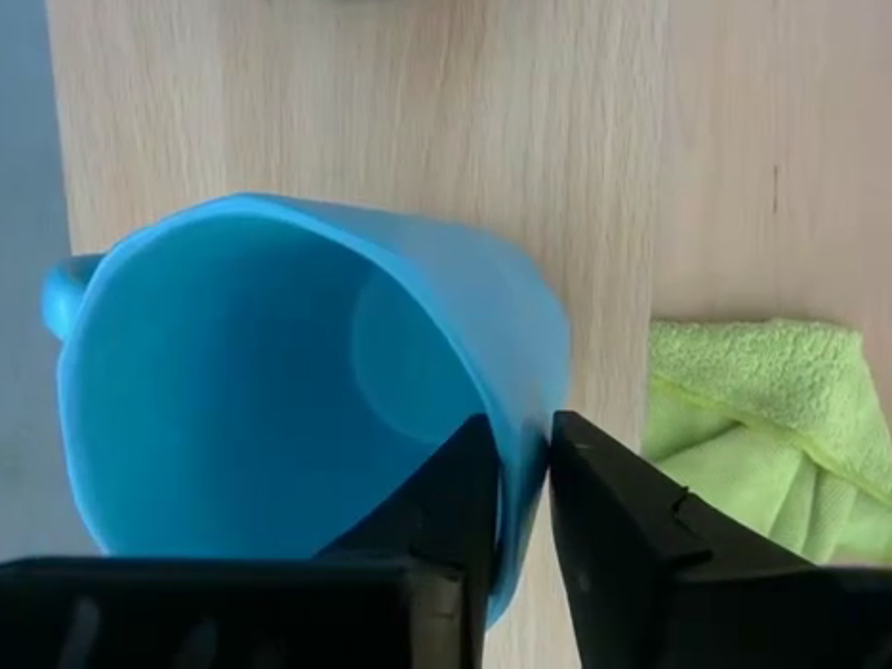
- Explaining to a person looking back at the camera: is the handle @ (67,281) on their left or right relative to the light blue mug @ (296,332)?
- Right.
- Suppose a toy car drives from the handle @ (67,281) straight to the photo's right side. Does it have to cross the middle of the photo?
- Yes.
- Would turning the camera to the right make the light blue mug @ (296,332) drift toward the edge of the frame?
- Yes.
